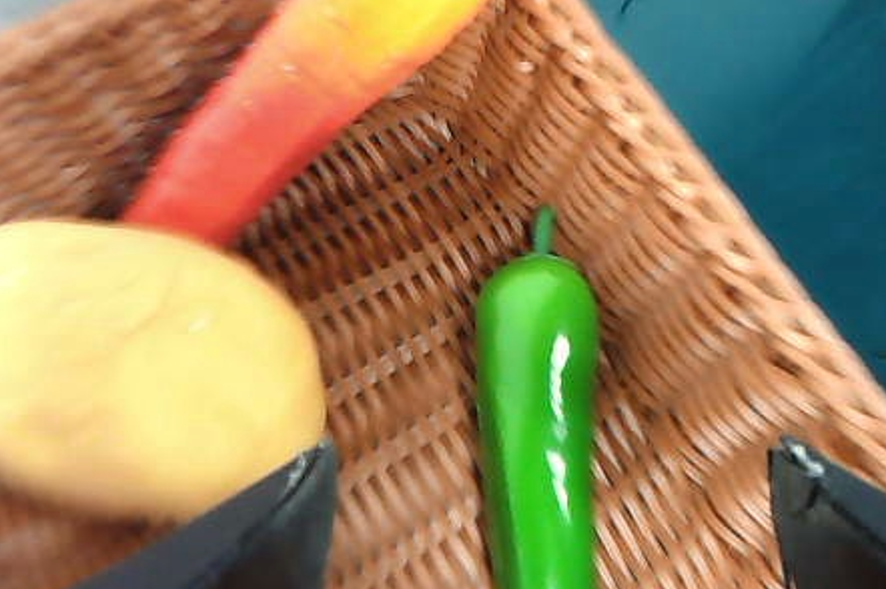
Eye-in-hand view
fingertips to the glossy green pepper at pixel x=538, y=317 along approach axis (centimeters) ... 10
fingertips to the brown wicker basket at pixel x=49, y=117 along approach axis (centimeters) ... 12
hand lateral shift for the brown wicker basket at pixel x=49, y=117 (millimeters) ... 132 left
